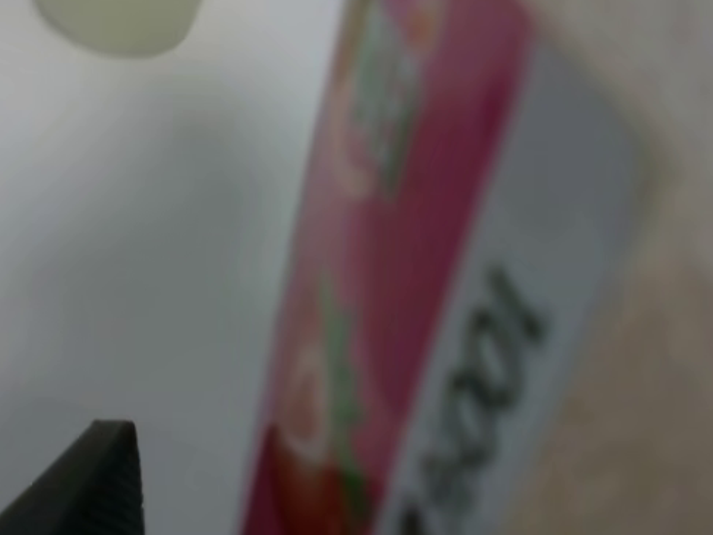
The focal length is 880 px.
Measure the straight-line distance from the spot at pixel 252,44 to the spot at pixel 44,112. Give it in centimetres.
roughly 9.3 centimetres
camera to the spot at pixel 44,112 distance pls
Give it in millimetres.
roughly 280 millimetres
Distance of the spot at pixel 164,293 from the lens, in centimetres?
roughly 25.6 centimetres
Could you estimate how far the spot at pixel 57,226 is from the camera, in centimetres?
roughly 25.5 centimetres
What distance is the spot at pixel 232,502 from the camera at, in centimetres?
roughly 22.3 centimetres
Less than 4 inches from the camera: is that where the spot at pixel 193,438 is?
no
